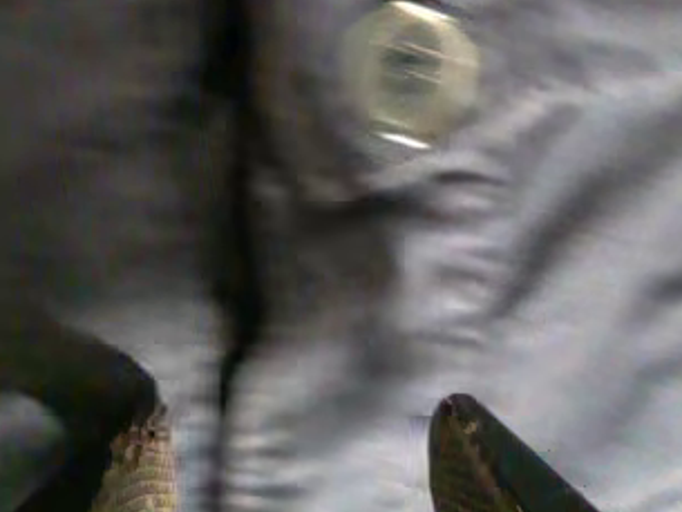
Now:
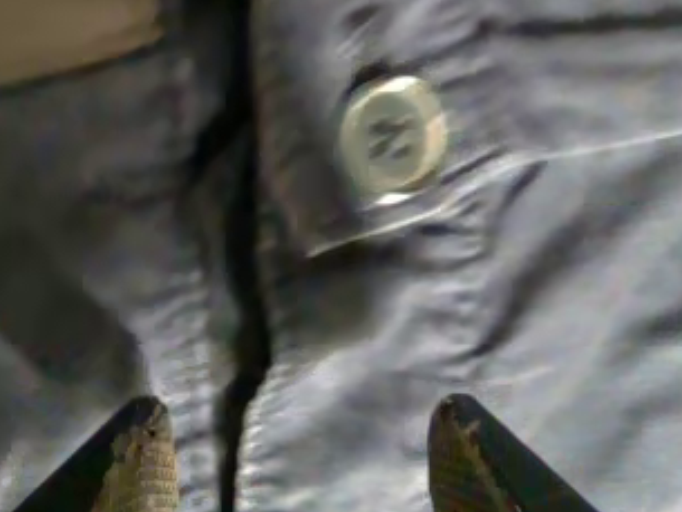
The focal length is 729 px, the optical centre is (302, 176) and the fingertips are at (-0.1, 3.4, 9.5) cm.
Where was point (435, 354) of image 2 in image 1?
[448, 313]
